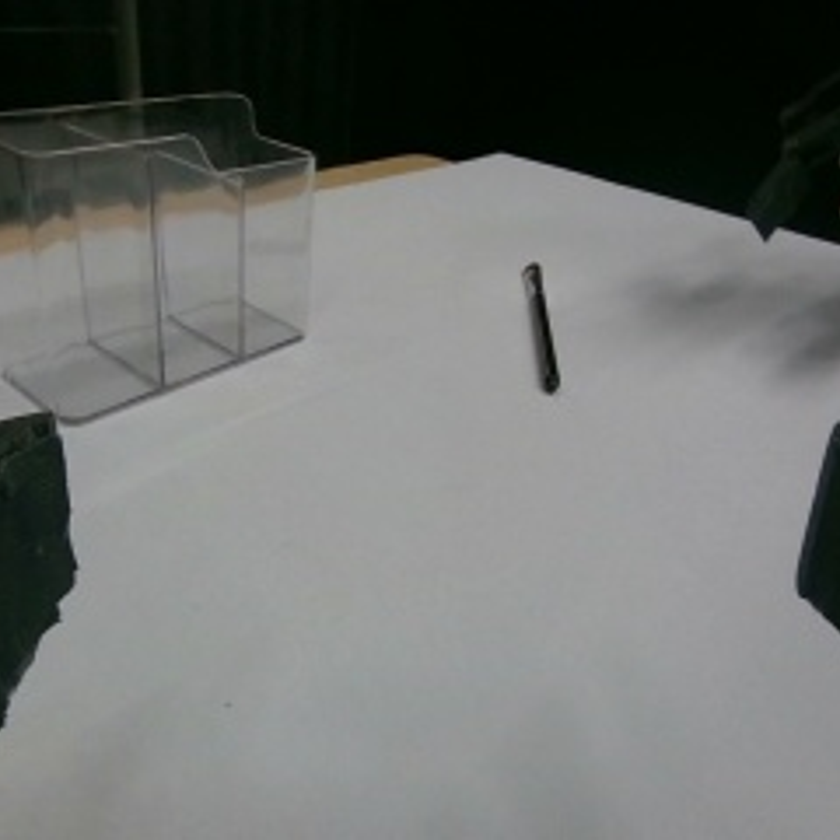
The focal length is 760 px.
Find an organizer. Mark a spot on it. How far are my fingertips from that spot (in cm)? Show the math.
Where the fingertips would meet: at (428, 471), depth ~ 11.4 cm
Organizer: at (138, 204), depth ~ 26.9 cm
Forward = object depth - fingertip depth = 26.9 - 11.4 = 15.5 cm
Right of the fingertips ~ -9.0 cm
Down from the fingertips ~ -8.4 cm
Distance = sqrt(forward**2 + right**2 + down**2) = sqrt(15.5**2 + (-9.0)**2 + (-8.4)**2) = 19.8 cm
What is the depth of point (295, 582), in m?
0.23
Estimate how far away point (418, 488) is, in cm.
27.7
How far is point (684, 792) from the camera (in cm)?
18.3
